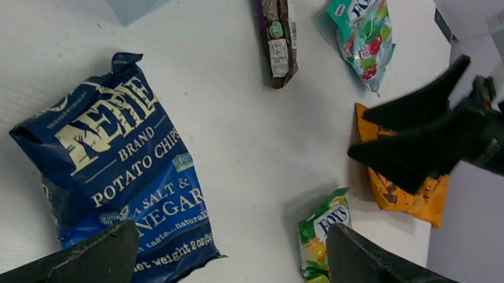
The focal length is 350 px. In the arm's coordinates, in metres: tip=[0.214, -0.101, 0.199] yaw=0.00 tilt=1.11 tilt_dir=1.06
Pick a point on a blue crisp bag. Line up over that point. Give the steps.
Blue crisp bag: pixel (116, 178)
Going straight down, the gripper lands at: (100, 214)
Offset right in the picture ≈ 0.007 m
Offset up in the picture ≈ 0.026 m
Picture right, in the arm's axes = (cos(yaw), sin(yaw)) = (cos(0.00), sin(0.00)) = (1.000, 0.000)
Picture up, in the arm's axes = (-sin(yaw), cos(yaw)) = (0.000, 1.000)
Move = offset right · picture right + offset up · picture up = 0.007 · (1.000, 0.000) + 0.026 · (0.000, 1.000) = (0.007, 0.026) m
Goal = tip + move = (0.214, -0.101) + (0.007, 0.026) = (0.221, -0.075) m
Length of the move = √(0.007² + 0.026²) = 0.027 m
Lined up before the move (within 0.02 m)? 0.027 ≥ 0.02, so no
